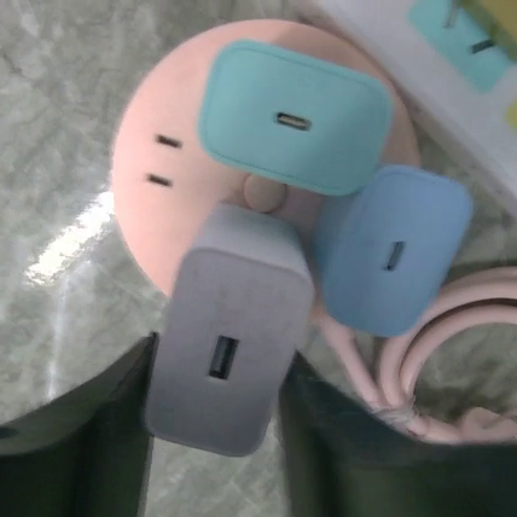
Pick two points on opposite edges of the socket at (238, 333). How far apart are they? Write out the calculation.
Real size ≈ 2.9 cm
Opposite edges: (168, 313), (295, 349)
Apparent size = √((295 − 168)² + (349 − 313)²) = 132 px
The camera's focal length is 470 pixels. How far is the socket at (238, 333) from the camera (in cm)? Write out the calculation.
Depth = focal length × real size / apparent size = 470 × 2.9 / 132 = 10.3 cm
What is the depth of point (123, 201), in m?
0.16
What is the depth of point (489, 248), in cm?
18.7
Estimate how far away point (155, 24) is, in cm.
16.5
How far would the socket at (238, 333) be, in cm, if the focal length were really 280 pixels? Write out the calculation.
Depth = focal length × real size / apparent size = 280 × 2.9 / 132 = 6.2 cm
